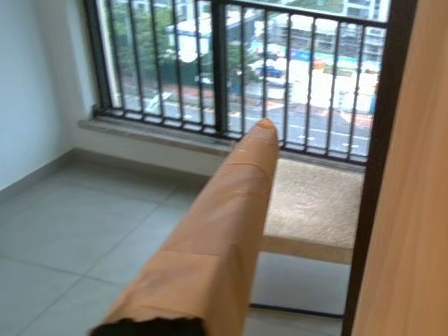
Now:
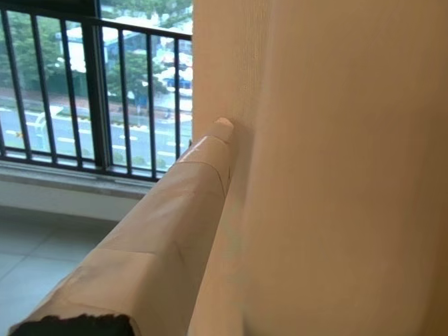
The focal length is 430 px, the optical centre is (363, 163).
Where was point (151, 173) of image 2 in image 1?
hidden
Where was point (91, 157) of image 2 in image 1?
[211, 122]
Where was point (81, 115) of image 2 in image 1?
[206, 87]
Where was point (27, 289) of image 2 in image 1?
[161, 231]
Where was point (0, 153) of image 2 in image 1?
[141, 117]
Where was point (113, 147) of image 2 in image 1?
[229, 115]
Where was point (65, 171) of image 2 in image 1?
[190, 134]
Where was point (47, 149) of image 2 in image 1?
[177, 115]
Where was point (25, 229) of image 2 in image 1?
[158, 183]
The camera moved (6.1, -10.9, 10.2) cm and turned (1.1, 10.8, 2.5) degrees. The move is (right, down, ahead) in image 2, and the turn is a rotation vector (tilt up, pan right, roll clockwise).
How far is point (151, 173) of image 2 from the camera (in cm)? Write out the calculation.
Match in image 1: hidden, so can't triangulate
Depth: about 225.6 cm
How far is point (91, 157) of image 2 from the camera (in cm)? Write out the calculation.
Match in image 1: (211, 122)
Lens distortion: too large to triangulate
Depth: about 223.9 cm
